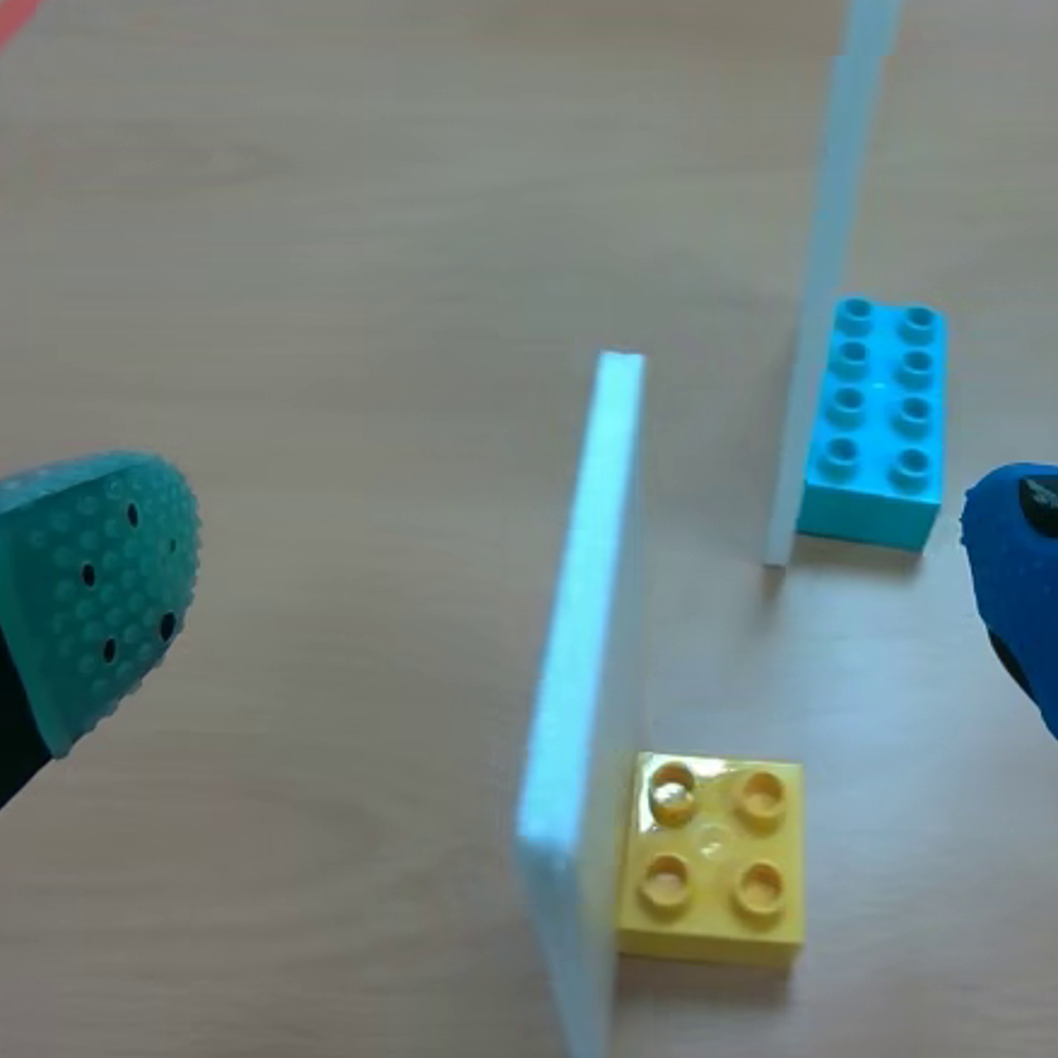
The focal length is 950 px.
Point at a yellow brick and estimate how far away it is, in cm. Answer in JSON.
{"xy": [714, 827], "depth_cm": 17.6}
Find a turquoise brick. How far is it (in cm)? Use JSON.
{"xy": [876, 454], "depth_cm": 22.5}
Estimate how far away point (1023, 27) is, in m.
0.39
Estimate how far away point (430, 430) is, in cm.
26.0
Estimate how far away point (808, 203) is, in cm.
32.0
